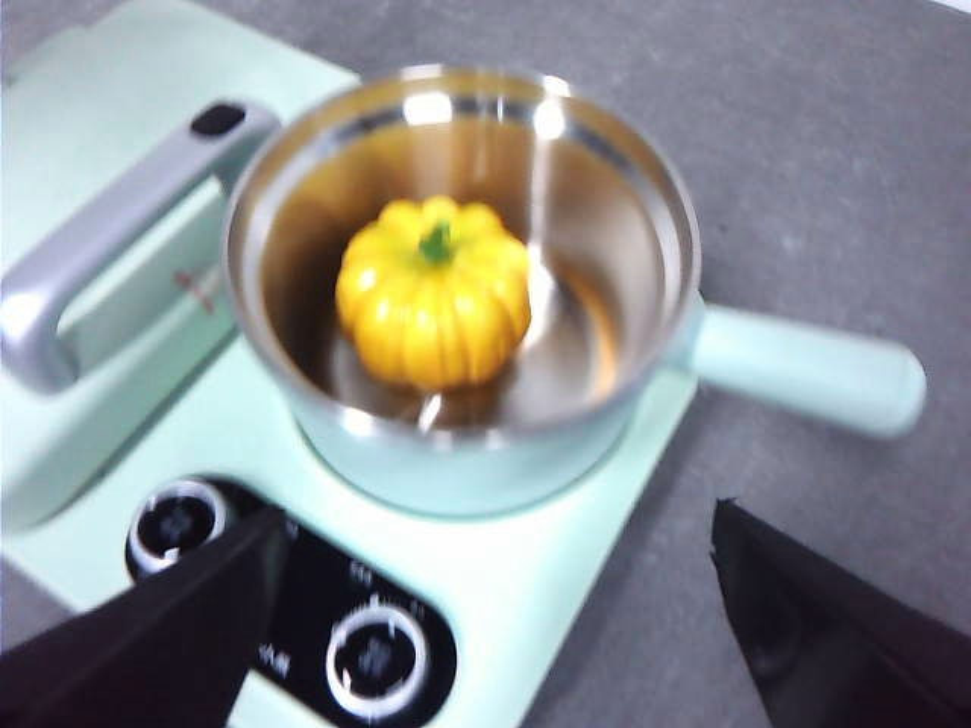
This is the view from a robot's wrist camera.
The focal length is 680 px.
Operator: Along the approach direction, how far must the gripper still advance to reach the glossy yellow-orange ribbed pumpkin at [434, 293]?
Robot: 14.5 centimeters.
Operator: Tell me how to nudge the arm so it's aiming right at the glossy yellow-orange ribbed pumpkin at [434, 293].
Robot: Left by 2.4 centimeters, up by 0.3 centimeters.
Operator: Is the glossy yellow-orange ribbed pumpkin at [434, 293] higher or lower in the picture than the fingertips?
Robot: Higher.
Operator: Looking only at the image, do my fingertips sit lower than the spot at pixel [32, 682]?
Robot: No.
